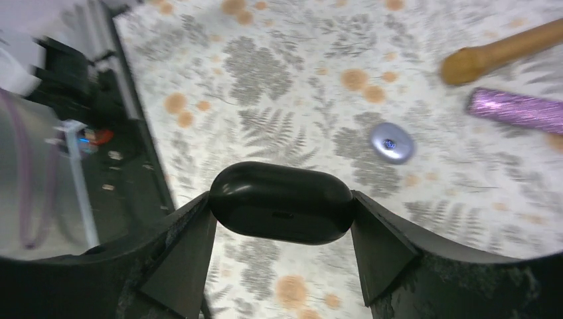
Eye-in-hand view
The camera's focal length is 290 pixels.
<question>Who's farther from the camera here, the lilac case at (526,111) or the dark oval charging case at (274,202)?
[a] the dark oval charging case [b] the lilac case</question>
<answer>b</answer>
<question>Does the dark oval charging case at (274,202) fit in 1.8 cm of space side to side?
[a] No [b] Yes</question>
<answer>a</answer>
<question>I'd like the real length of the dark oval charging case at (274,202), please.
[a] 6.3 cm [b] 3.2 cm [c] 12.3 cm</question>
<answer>a</answer>
